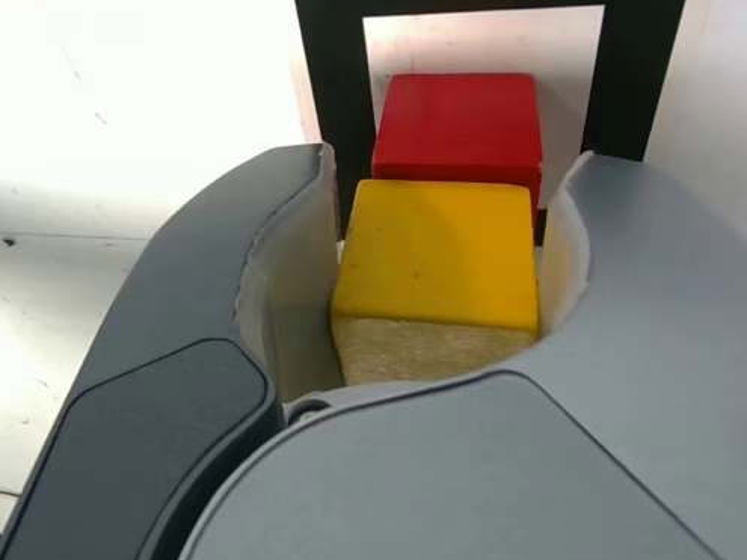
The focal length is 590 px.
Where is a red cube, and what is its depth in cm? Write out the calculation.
Location: (465, 127)
Edges: (384, 111), (540, 144)
Span in pixels = sqrt((540 - 384)^2 + (144 - 111)^2) = 159 px
Physical span: about 4.1 cm
Distance = focal length * physical span / span in pixels = 590 * 4.1 / 159 = 15.2 cm
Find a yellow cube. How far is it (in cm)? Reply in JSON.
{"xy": [435, 295], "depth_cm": 11.3}
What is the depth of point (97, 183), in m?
0.226
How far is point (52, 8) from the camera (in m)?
0.176
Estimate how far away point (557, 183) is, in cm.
18.6
